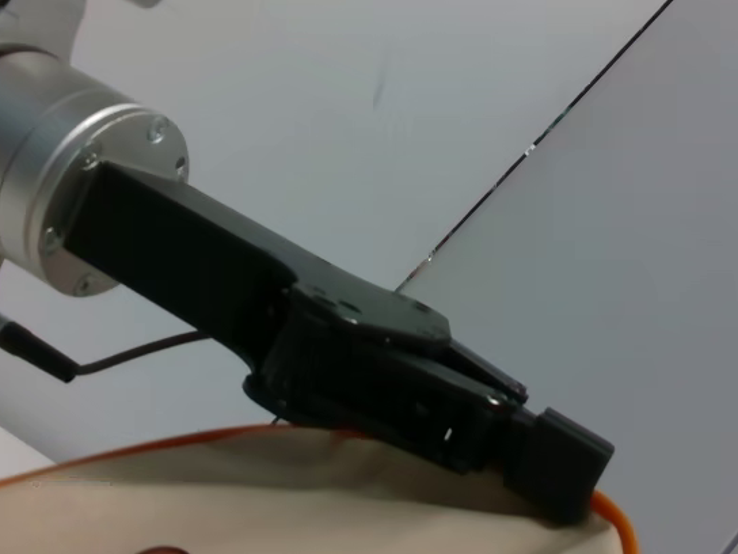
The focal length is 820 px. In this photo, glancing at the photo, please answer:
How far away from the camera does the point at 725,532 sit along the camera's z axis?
1.712 ft

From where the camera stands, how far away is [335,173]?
2.478 feet

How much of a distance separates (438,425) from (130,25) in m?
0.536

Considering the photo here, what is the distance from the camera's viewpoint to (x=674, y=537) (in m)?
0.536

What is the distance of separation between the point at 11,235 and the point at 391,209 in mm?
601

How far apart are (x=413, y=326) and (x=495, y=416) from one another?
0.029m

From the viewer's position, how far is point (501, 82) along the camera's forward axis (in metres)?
0.801

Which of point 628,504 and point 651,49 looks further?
point 651,49

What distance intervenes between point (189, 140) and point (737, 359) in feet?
1.496

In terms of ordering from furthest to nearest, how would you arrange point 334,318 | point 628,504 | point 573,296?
point 573,296 > point 628,504 > point 334,318

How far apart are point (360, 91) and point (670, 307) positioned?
32.5 cm

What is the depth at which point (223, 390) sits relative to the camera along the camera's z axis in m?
0.772

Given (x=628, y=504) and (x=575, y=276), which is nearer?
(x=628, y=504)

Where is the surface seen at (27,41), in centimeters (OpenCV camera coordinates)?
(-9.4, -6.5, 23.1)

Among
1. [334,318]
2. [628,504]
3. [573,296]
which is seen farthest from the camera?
[573,296]

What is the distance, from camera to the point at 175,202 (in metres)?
0.196

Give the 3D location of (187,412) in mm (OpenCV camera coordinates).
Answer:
(-167, 125, 761)

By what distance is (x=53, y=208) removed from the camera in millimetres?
200

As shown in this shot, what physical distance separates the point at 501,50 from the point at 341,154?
0.621ft

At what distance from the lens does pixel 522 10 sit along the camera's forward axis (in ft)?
2.587

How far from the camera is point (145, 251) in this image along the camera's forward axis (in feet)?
0.649

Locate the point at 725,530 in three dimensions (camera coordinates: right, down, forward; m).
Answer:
(0.226, 0.161, 0.522)

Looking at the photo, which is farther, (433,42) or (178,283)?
(433,42)
